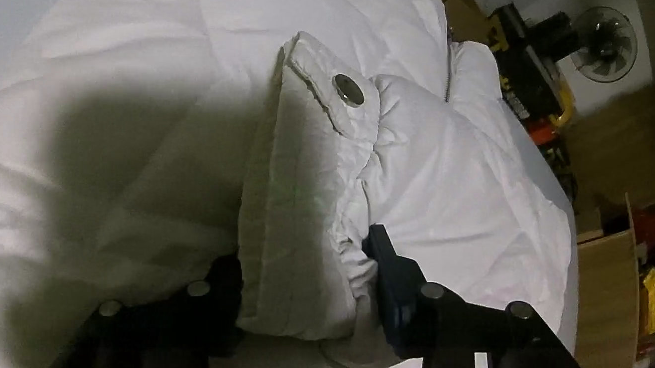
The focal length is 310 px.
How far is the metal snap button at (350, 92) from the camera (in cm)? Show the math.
Real size ≈ 1.7 cm
Edge pixels: (336, 74), (360, 105)
Apparent size = √((360 - 336)² + (105 - 74)²) = 39 px
Depth = focal length · real size / apparent size = 310 · 1.7 / 39 = 13.5 cm
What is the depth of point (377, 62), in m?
0.20
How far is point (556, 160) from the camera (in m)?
1.56
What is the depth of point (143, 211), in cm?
9.6
